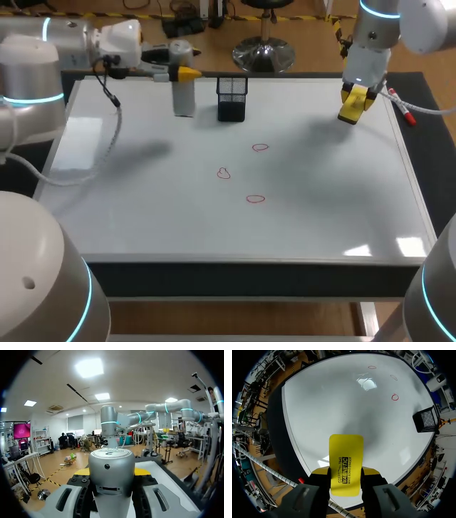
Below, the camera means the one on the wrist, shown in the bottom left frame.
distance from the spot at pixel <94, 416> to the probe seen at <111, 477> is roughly 526 cm
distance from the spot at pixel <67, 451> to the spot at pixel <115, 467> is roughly 484 cm
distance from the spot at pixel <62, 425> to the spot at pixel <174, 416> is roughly 802 cm
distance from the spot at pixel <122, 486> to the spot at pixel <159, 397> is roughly 421 cm
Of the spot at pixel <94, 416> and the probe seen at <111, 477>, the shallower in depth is the probe seen at <111, 477>.
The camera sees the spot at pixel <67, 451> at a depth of 389 cm.
